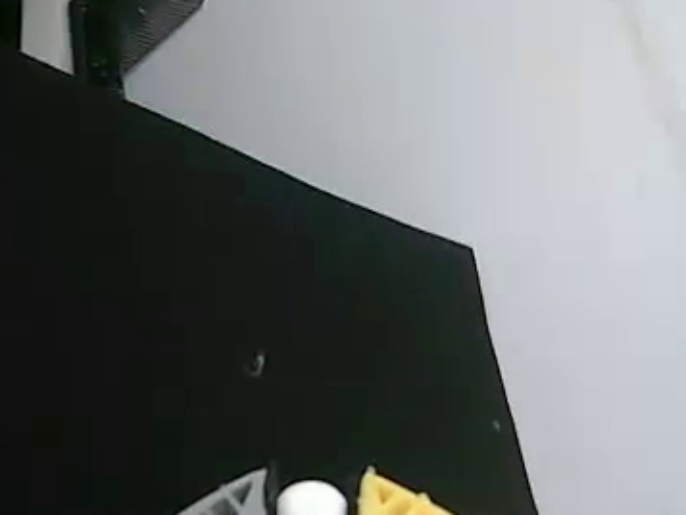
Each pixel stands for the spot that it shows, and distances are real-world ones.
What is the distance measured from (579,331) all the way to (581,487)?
0.419ft

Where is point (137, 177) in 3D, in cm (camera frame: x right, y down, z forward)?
(-13.5, -5.2, 57.3)

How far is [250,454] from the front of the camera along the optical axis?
1.787 feet

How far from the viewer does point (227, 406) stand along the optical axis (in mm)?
549

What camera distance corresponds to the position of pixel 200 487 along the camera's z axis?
0.507m

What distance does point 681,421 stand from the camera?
667 millimetres

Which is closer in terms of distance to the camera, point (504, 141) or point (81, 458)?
point (81, 458)

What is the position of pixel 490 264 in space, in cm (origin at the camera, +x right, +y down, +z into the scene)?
(14.0, 0.6, 82.3)

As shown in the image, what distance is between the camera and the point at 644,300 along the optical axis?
27.97 inches

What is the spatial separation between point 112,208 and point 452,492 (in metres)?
0.335

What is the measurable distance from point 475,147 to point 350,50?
242 mm

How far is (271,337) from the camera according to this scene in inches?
23.78

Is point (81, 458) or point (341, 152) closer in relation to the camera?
point (81, 458)

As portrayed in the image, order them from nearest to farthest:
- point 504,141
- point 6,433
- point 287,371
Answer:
point 6,433
point 287,371
point 504,141

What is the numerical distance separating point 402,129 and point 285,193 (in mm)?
295

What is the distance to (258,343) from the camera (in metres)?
0.593

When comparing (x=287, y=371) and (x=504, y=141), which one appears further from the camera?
(x=504, y=141)

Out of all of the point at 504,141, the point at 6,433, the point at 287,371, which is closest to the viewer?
the point at 6,433

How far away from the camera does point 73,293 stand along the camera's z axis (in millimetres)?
499

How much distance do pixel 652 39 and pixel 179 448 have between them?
0.545 m

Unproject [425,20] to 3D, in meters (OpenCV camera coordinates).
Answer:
(0.091, -0.261, 0.960)

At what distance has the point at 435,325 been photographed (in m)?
0.759

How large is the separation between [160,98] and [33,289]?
0.828 meters
